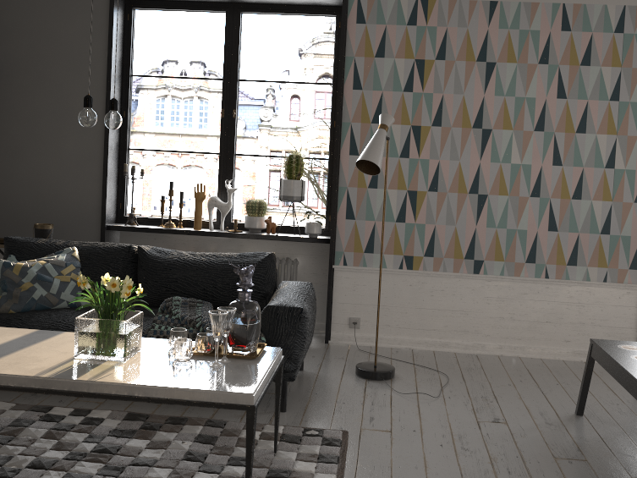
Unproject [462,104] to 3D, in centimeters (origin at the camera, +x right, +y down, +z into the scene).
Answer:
(107, -100, 550)

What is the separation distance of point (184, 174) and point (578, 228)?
33.0 meters

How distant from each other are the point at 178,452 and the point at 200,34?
1385 inches

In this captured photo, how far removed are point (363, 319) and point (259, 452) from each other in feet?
7.53

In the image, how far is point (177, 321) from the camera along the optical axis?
14.0 ft

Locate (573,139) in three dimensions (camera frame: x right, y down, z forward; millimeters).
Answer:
(1874, -734, 5449)

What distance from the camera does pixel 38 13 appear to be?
18.9 ft

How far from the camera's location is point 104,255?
4749 millimetres

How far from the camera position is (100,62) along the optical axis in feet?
18.8

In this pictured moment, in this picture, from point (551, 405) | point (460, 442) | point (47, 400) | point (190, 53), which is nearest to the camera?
point (460, 442)

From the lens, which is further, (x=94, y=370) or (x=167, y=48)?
(x=167, y=48)

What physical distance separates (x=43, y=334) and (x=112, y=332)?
1.96 feet

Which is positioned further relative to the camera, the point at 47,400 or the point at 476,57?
the point at 476,57

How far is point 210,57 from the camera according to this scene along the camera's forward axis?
36.6 metres

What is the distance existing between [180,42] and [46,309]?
3412 cm

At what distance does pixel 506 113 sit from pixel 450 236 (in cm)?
100

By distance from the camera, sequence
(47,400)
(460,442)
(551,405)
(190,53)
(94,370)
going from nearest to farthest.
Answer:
(94,370), (460,442), (47,400), (551,405), (190,53)

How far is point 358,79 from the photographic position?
5559 mm

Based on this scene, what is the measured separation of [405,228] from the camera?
222 inches

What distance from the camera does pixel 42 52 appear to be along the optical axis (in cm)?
578

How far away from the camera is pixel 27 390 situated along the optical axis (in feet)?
9.47

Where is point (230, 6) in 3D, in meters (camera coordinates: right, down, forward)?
(-0.69, -1.83, 5.80)
